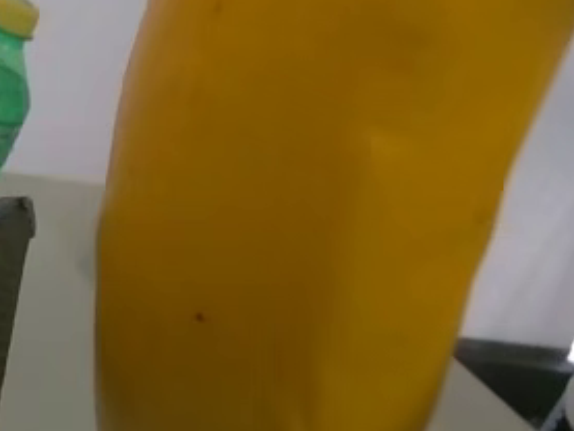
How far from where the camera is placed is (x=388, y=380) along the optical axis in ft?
0.259

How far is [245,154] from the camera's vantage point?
72 millimetres

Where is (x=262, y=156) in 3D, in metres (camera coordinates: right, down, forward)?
(-0.002, -0.005, 0.072)

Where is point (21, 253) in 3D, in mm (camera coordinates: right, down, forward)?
(-29, 4, 90)

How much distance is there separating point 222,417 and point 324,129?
1.19 inches

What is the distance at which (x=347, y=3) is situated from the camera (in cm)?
6.9

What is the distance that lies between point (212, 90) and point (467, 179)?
24 millimetres

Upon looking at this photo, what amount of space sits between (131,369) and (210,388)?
1.1cm

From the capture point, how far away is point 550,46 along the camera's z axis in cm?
7.6

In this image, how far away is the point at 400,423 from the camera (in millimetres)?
85

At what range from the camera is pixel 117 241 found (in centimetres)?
8.4

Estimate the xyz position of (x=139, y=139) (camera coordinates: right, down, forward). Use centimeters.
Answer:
(-1.4, -0.7, 8.0)

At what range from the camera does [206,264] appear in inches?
3.00

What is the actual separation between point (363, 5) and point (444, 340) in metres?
0.036

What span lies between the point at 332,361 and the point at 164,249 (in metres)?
0.019

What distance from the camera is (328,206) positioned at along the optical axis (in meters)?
0.070

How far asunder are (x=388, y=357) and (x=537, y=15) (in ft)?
0.111

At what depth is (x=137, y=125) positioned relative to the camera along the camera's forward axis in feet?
0.261
